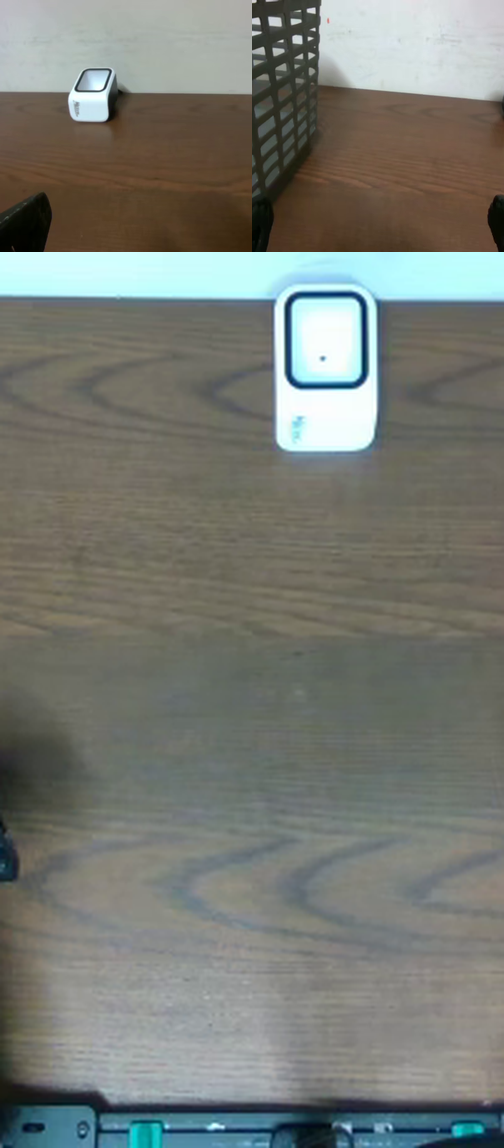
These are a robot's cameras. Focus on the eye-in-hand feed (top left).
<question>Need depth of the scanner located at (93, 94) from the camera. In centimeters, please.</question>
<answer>47.8 cm.</answer>
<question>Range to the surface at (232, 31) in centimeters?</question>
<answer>49.0 cm.</answer>
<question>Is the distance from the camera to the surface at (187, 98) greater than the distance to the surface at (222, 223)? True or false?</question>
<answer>True.</answer>
